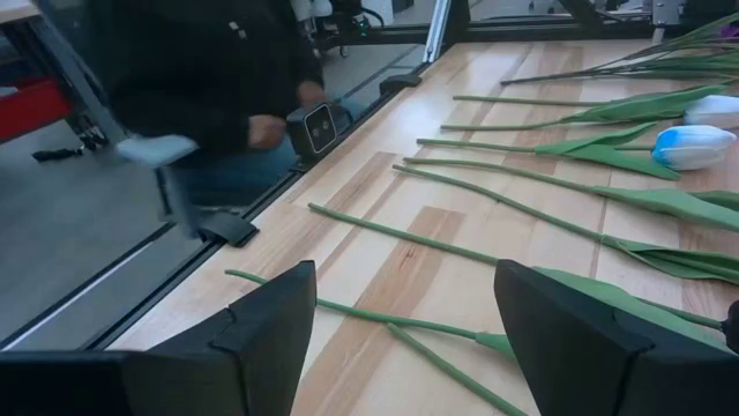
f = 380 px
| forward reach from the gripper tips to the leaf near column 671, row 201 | 14.6 cm |
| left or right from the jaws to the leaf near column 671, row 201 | right |
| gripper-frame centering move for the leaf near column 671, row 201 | 19.7 cm to the right, then 2.9 cm down |
